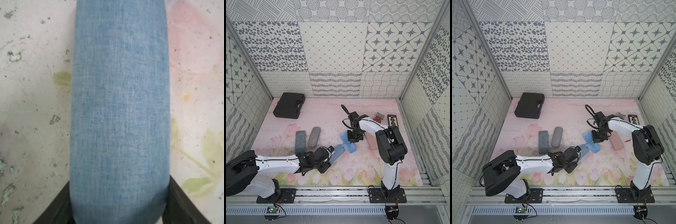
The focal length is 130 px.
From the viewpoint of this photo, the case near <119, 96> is 6.9 cm away.
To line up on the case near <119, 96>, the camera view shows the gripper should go up.
